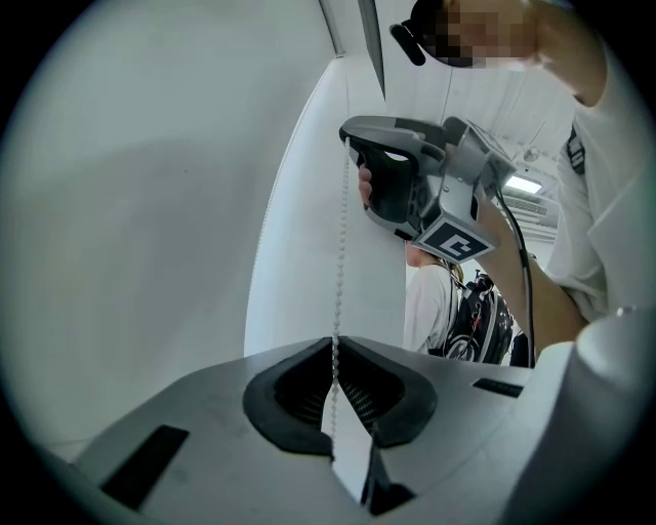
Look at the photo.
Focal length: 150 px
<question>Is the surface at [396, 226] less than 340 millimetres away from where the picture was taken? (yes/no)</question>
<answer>Yes.</answer>
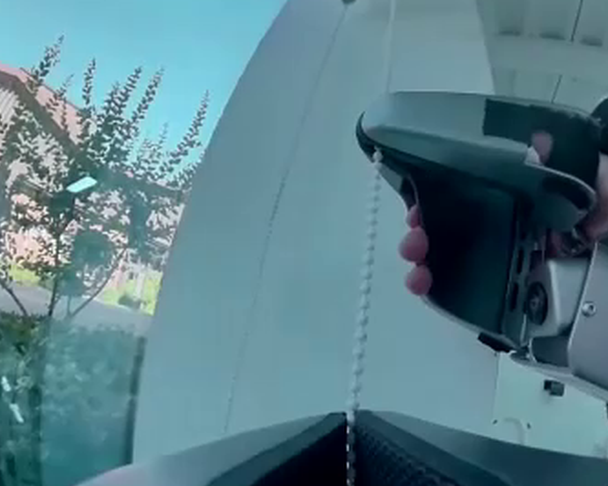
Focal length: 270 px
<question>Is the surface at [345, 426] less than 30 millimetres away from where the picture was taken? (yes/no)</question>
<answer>No.</answer>
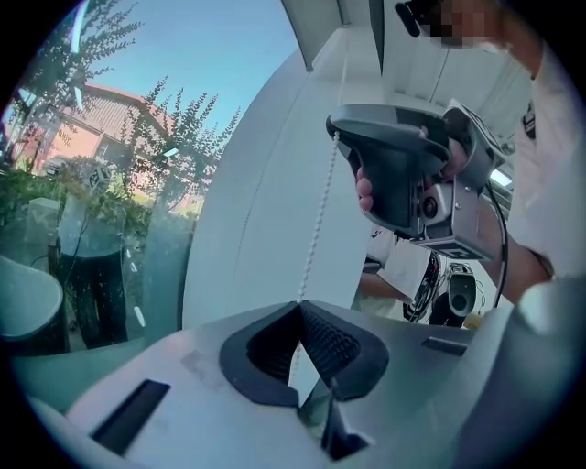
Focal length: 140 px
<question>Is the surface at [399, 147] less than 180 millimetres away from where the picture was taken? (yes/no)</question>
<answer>Yes.</answer>
